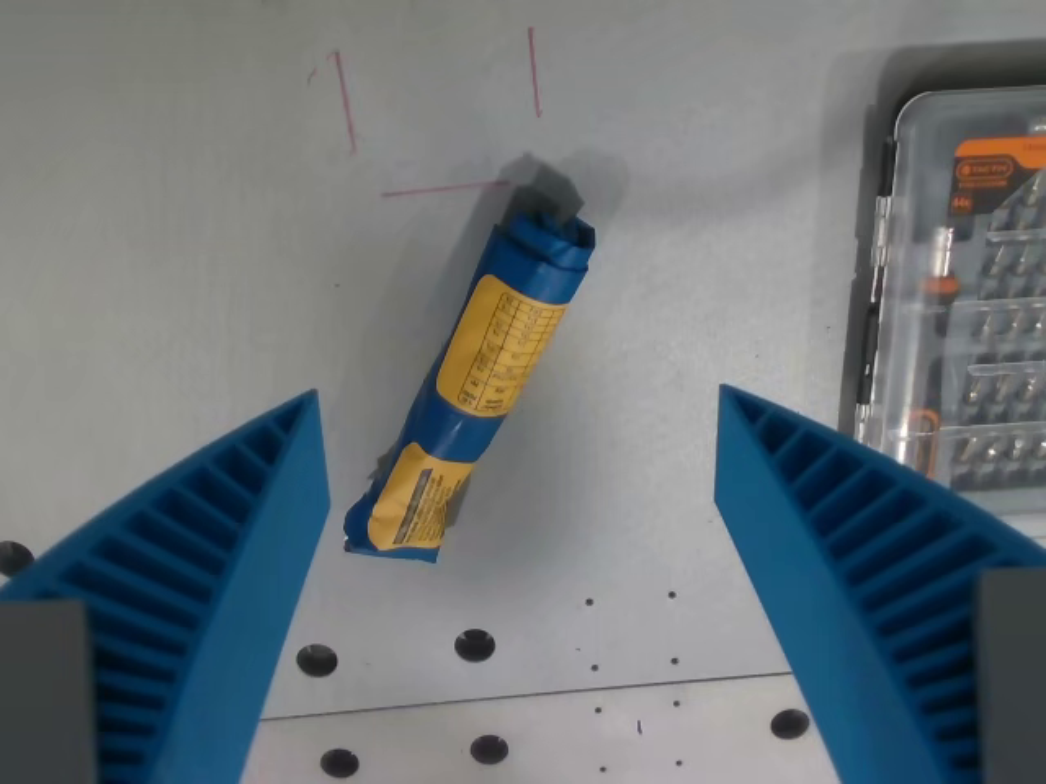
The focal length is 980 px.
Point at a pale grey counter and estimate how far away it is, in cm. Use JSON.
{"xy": [196, 327], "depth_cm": 37.2}
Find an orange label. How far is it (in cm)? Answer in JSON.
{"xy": [987, 170], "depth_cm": 34.3}
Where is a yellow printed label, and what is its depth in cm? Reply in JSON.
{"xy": [482, 384], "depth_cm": 34.7}
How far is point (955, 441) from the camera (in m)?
0.385
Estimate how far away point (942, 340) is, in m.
0.368
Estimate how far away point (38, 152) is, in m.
0.342
